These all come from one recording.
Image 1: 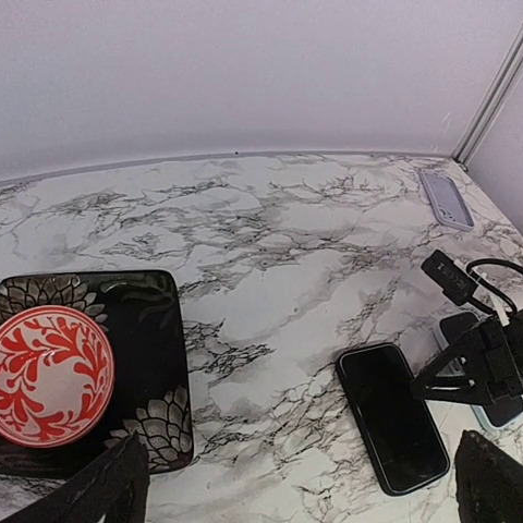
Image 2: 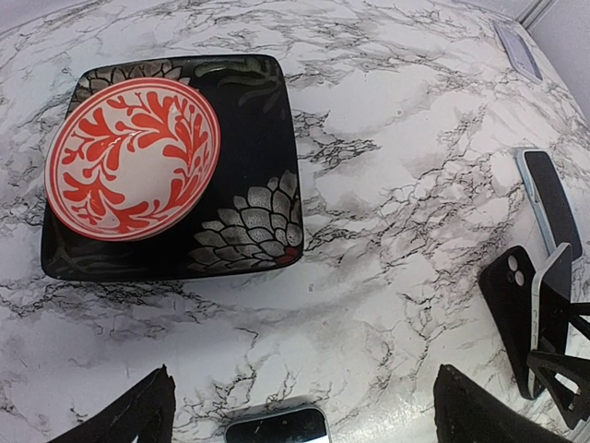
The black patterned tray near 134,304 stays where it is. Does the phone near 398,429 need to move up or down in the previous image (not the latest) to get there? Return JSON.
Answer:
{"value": "up"}
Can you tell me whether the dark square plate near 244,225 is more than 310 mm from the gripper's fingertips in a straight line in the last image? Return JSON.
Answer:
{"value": false}
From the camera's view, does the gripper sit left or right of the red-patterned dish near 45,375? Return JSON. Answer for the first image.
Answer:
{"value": "right"}
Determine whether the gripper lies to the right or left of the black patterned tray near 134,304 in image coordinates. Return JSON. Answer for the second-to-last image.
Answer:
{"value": "right"}
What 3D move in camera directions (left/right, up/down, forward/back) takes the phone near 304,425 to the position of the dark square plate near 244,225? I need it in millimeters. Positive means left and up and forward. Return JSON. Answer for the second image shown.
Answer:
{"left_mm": 42, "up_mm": 134, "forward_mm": 35}
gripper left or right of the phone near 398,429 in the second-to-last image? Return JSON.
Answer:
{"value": "left"}
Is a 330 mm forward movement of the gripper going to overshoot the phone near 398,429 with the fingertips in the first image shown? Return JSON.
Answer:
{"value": true}
